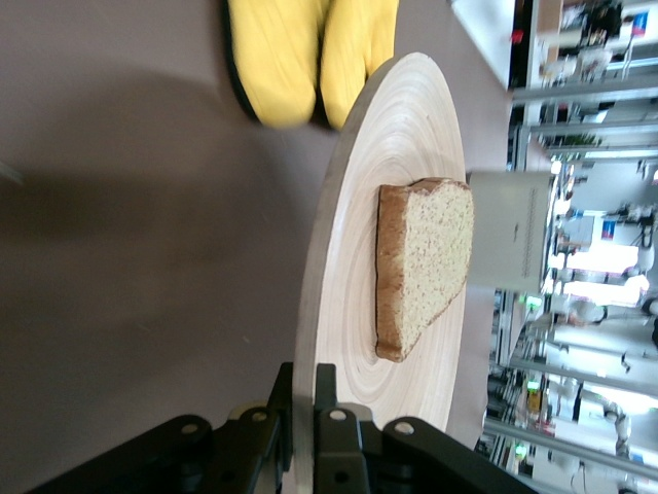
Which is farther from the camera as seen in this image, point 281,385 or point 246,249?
point 246,249

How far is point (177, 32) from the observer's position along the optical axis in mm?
239

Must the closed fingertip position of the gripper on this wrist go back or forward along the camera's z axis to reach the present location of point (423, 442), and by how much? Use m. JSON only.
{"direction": "back", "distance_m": 0.060}

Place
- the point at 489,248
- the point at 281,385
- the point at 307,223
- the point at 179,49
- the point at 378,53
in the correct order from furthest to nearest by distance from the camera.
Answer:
1. the point at 489,248
2. the point at 378,53
3. the point at 307,223
4. the point at 179,49
5. the point at 281,385

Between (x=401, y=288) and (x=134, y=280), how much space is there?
6.28 inches

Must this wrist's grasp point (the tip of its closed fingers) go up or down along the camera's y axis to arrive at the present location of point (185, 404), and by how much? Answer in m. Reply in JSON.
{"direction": "down", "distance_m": 0.042}

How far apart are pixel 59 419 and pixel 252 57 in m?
0.244

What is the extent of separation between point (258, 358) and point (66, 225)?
18.1 centimetres

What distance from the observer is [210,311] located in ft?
0.919

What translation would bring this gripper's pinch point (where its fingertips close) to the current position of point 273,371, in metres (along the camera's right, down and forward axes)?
(-0.040, 0.042, 0.182)

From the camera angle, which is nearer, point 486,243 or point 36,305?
point 36,305

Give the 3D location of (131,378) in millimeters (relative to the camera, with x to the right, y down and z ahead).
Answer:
(-118, 74, 232)

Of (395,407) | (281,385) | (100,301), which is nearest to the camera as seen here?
(281,385)

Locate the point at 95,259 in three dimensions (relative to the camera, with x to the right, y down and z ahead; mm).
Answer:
(-125, 4, 209)

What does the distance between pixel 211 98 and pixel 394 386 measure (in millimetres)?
237

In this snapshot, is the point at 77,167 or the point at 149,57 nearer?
the point at 77,167

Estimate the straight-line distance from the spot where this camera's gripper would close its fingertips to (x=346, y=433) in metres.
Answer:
0.059

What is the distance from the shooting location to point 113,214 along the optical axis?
21.5 centimetres

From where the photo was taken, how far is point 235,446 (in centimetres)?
9.9

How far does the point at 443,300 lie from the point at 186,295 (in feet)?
0.625

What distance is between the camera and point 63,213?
194 mm

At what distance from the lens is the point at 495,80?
1.113 meters

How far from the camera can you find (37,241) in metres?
0.185

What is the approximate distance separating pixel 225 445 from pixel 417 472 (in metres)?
0.050

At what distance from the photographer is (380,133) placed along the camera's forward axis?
220 mm

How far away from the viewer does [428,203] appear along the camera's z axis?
261 millimetres

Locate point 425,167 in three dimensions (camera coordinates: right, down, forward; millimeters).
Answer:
(66, -60, 284)
